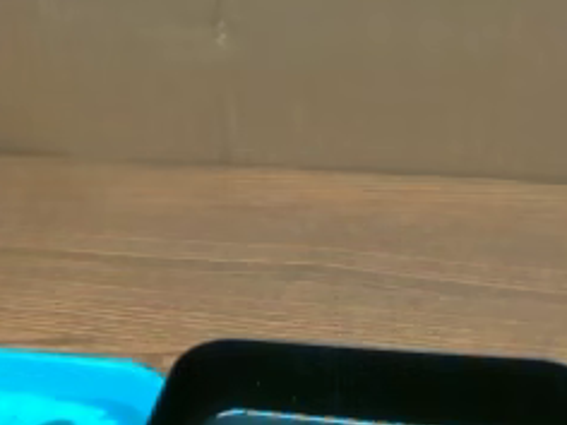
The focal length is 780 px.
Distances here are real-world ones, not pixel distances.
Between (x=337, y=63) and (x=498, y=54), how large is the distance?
118 mm

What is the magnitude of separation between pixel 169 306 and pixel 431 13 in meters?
0.277

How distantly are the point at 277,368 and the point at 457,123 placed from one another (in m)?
0.298

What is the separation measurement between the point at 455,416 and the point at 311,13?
32.8cm

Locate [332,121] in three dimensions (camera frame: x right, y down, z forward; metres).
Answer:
(0.038, -0.072, 0.612)

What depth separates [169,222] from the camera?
0.570 m

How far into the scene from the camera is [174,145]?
655 millimetres

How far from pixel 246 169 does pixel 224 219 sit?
89 mm

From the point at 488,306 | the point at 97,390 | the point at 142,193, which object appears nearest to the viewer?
the point at 97,390

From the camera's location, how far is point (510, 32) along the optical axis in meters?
0.548

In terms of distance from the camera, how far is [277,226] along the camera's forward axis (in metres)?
0.556

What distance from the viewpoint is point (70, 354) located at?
1.411ft

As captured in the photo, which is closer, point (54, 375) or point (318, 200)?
point (54, 375)

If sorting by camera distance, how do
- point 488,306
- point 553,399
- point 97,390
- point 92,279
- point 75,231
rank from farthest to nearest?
point 75,231 → point 92,279 → point 488,306 → point 97,390 → point 553,399

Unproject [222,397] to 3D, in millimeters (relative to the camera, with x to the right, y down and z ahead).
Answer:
(-29, 88, 372)

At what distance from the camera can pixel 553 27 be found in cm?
54.1

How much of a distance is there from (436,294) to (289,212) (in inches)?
5.67

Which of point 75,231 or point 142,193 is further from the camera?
point 142,193

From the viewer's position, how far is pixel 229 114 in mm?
629

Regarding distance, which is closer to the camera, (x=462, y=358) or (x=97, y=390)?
(x=462, y=358)

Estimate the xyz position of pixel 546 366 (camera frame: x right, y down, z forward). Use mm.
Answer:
(114, 67, 341)

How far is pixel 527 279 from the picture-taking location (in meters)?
0.481

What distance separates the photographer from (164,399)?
1.114 ft
